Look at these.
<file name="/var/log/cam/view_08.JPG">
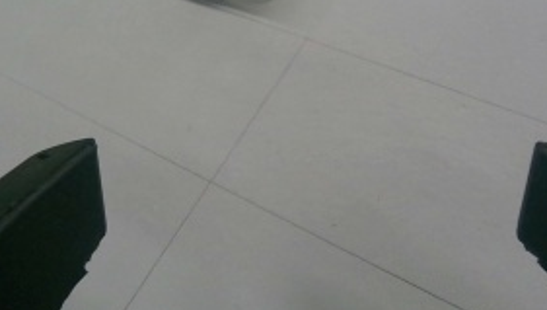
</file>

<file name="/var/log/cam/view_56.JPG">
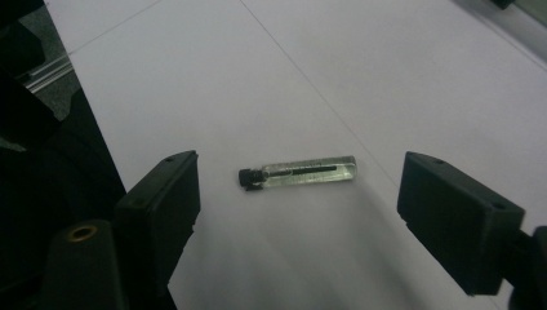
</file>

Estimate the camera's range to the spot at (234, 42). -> About 162 millimetres.
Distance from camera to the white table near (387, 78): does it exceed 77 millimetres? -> yes
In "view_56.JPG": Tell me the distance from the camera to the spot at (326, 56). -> Its depth is about 151 millimetres.
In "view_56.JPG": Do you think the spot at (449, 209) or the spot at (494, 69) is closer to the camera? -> Pretty sure it's the spot at (449, 209).
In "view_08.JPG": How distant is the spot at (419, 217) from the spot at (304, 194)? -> About 48 millimetres, straight-line.
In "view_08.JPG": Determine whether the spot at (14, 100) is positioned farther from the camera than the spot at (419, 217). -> yes
